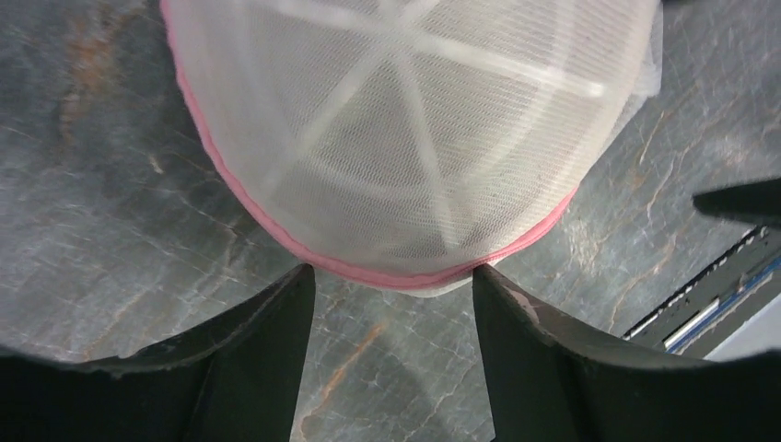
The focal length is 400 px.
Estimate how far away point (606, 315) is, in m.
0.303
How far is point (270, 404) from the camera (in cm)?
9.5
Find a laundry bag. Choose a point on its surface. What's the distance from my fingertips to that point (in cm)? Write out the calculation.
Where the fingertips would meet: at (391, 272), depth ~ 14.9 cm
Laundry bag: at (411, 122), depth ~ 10.8 cm
Ahead = object depth - fingertip depth = 10.8 - 14.9 = -4.1 cm
Right of the fingertips ~ 0.6 cm
Down from the fingertips ~ -4.6 cm
Distance = sqrt(ahead**2 + right**2 + down**2) = sqrt((-4.1)**2 + 0.6**2 + (-4.6)**2) = 6.2 cm
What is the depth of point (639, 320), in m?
0.326
